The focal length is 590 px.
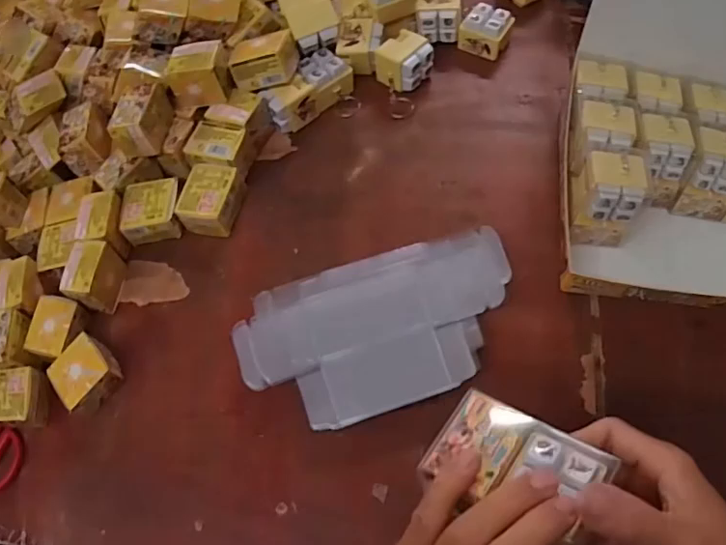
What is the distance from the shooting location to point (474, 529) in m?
0.231

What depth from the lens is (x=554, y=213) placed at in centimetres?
49.9

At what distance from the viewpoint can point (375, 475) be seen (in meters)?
0.413

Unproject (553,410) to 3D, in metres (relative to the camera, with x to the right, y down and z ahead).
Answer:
(0.145, 0.104, 0.427)

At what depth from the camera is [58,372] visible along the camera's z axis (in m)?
0.443

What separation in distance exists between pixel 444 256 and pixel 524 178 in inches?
5.04

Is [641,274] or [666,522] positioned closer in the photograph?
[666,522]

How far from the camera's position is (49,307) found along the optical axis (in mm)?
465

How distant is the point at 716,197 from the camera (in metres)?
0.450

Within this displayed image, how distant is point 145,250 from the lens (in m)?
0.526

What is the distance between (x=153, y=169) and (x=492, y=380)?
0.362m

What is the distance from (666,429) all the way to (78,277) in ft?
1.636

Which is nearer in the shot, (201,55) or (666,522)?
(666,522)

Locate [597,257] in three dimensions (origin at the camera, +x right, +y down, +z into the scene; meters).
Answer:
(0.192, -0.016, 0.463)

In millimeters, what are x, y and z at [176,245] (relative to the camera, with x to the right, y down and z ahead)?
(-170, -29, 522)

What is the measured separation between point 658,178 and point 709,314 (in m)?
0.128

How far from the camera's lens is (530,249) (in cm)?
48.3

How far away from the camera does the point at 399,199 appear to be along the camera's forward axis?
1.707ft

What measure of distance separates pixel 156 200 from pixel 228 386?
175mm

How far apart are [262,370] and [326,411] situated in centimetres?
5.8
